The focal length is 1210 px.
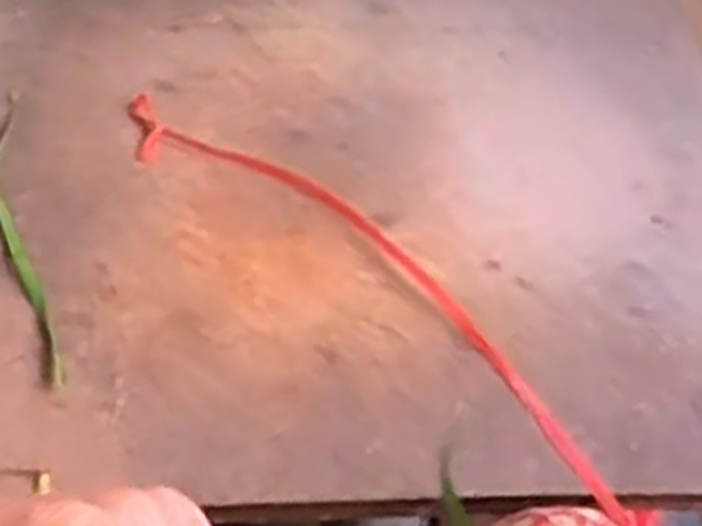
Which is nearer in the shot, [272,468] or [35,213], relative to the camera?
[272,468]

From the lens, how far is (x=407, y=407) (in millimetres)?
513

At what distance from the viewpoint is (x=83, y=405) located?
19.85 inches

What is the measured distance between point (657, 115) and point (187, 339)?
29.1 cm

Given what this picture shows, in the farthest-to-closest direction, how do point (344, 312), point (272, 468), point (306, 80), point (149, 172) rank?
point (306, 80) > point (149, 172) > point (344, 312) > point (272, 468)

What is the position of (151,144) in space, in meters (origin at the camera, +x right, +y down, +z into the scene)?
(-0.101, -0.060, 0.614)

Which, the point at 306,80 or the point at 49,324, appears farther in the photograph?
the point at 306,80

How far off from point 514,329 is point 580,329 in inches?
1.25

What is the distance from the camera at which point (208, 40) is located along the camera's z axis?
0.678 m

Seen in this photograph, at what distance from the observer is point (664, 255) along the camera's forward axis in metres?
0.585

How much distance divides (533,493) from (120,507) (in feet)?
1.000

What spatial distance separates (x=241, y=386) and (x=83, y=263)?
0.329ft

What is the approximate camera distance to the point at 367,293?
0.554 meters

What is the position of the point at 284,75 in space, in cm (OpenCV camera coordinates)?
(-3.6, -10.3, 66.3)

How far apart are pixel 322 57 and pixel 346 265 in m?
0.157

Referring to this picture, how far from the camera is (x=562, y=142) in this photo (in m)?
0.634

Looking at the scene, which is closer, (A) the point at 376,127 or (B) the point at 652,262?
(B) the point at 652,262

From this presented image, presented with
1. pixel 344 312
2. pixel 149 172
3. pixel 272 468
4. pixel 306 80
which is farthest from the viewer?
pixel 306 80

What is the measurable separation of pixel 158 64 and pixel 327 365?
0.746 feet

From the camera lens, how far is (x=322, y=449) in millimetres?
499

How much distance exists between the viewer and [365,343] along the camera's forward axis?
0.534 m

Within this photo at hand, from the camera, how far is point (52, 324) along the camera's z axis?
20.95 inches

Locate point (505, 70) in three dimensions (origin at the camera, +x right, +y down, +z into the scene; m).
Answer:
(0.087, -0.108, 0.676)
